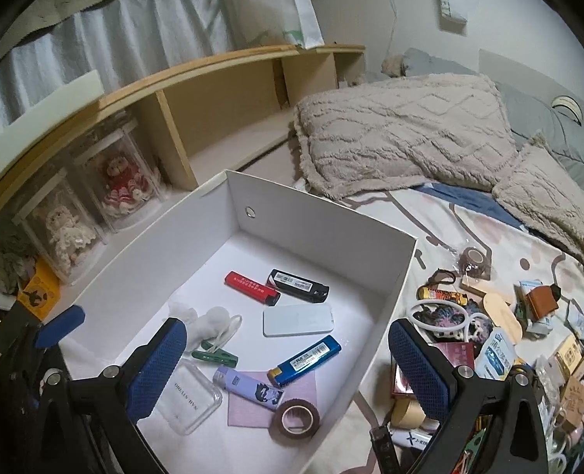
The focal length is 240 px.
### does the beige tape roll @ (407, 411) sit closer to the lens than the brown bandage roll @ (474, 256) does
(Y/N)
Y

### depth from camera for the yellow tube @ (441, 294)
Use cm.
The camera is 27.6 centimetres from the yellow tube @ (441, 294).

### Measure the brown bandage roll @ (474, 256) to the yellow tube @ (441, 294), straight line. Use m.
It's about 0.093 metres.

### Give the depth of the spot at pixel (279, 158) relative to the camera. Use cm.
It's about 62.5 centimetres away.

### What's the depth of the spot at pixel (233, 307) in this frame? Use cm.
I'd say 29.4 centimetres.

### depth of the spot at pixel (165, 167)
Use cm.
Maybe 51.1 centimetres.

